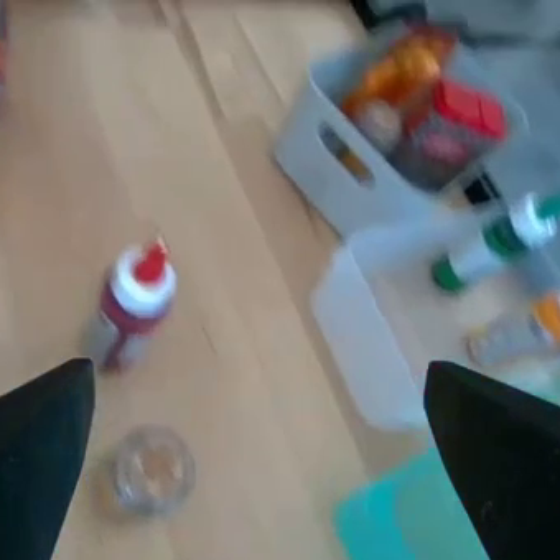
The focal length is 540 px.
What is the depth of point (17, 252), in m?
0.331
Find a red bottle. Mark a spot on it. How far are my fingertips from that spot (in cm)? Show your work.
Where the fingertips would meet: at (267, 383), depth ≈ 10.9 cm
Red bottle: at (142, 280), depth ≈ 24.0 cm
Forward = object depth − fingertip depth = 24.0 − 10.9 = 13.1 cm
Right of the fingertips ≈ -4.3 cm
Down from the fingertips ≈ -2.4 cm
Straight-line distance = √(forward² + right² + down²) = √(13.1² + (-4.3)² + (-2.4)²) = 14.0 cm
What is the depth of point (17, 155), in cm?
36.2
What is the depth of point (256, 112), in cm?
46.5
